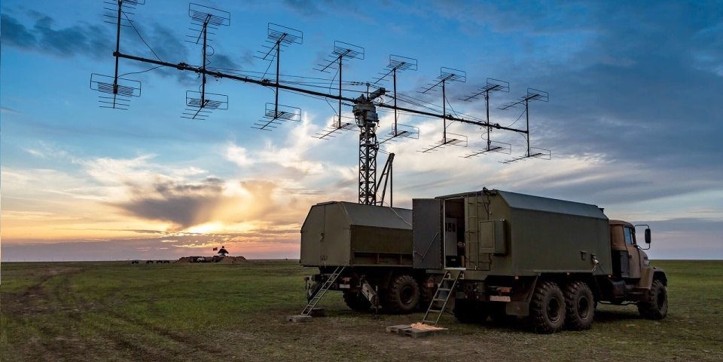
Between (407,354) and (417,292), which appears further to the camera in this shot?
(417,292)

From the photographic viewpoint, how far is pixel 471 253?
1470 cm

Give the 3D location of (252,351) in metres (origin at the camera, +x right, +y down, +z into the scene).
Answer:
(-2.42, 3.77, 11.30)

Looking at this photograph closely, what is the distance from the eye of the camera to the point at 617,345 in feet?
39.5

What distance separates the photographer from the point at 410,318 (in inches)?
699

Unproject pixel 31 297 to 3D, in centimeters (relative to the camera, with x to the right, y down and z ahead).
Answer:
(-1643, 579, 2530)

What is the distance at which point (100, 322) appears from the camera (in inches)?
627

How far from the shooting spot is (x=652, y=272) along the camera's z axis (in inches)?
671

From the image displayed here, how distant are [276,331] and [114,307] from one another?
32.1 feet

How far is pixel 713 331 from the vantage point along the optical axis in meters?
14.1

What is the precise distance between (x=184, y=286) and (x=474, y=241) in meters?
24.4

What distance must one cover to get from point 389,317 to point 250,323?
498 centimetres

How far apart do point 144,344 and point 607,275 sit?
13715mm

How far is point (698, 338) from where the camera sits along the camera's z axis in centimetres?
1308

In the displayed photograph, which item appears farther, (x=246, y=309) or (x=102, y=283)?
(x=102, y=283)

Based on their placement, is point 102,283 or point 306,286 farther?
point 102,283

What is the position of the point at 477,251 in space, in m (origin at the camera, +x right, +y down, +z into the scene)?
(3.30, 2.01, 14.51)

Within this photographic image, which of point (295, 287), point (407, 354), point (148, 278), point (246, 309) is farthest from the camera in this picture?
point (148, 278)

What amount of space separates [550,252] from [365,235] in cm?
680

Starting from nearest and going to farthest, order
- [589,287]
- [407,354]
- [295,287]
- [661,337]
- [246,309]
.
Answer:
[407,354] → [661,337] → [589,287] → [246,309] → [295,287]

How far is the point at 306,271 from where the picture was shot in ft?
208

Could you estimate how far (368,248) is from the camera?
1889cm

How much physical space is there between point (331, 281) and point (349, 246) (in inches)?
55.6
